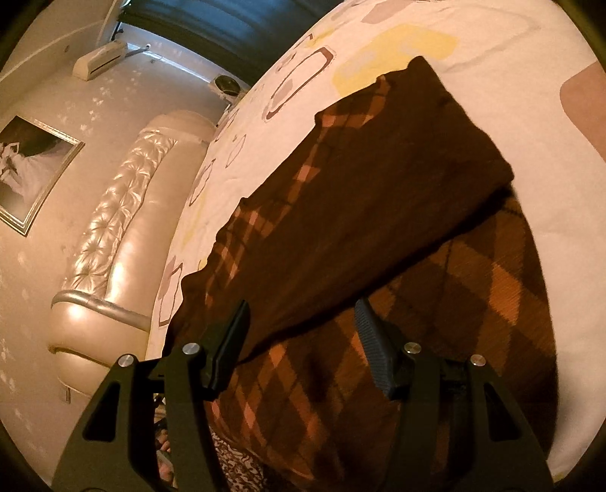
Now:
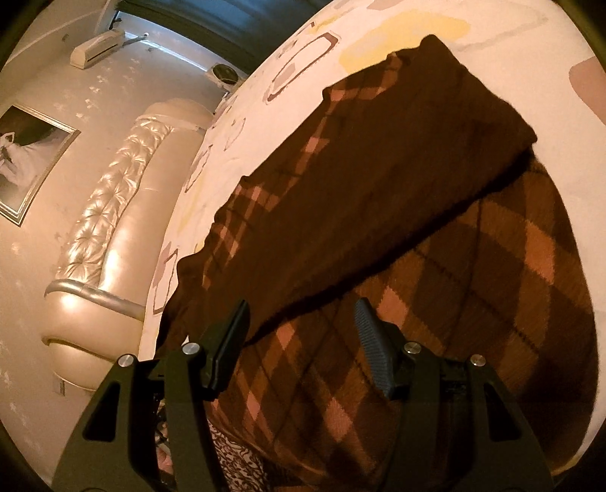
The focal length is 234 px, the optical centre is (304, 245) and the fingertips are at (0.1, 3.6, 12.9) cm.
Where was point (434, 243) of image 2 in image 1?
[405, 281]
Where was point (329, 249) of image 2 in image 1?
[313, 281]
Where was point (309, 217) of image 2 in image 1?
[298, 247]
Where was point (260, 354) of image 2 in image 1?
[255, 370]
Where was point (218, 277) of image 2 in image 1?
[219, 295]
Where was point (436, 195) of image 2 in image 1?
[410, 234]
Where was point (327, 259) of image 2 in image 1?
[311, 291]
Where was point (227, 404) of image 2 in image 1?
[227, 413]
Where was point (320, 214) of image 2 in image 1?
[308, 245]
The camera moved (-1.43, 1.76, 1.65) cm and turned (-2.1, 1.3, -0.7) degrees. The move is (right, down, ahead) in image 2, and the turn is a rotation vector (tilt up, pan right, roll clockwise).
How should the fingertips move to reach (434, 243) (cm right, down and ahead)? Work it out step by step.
Same point in image 1: (405, 281)
Lens distortion: too large to triangulate
Estimated depth: about 11.0 cm
Right of the camera: about 6.9 cm
Down from the camera: about -0.1 cm
Offset = (right, down, depth) - fingertips = (6.9, -0.1, 11.0) - (0.1, 3.6, 12.9) = (6.8, -3.7, -1.9) cm
If I closed now, would that point be between the fingertips? no
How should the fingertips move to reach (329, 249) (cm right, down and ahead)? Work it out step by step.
Same point in image 1: (313, 281)
Lens distortion: small
Corrected for the turn = (313, 281) rotated by (2.1, -1.3, 0.7) degrees = (307, 272)
Shift in y = 272 - 249 = 23 px
Pixels from centre = 272 - 245 = 27 px
Depth = (focal length * move down - pixels from centre * move ahead) / shift = (234 * 1.76 - 27 * 1.65) / 23 = (411.84 - 44.55) / 23 = 367.29 / 23 = 16.0 cm
Right of the camera = (x - centre x) * depth / focal length = (329 - 304) * 16.0 / 234 = 1.7 cm
Down from the camera = (y - centre y) * depth / focal length = (249 - 245) * 16.0 / 234 = 0.3 cm
Offset = (right, down, depth) - fingertips = (1.7, 0.3, 16.0) - (0.1, 3.6, 12.9) = (1.6, -3.3, 3.1) cm
If I closed now, would that point be between the fingertips? no
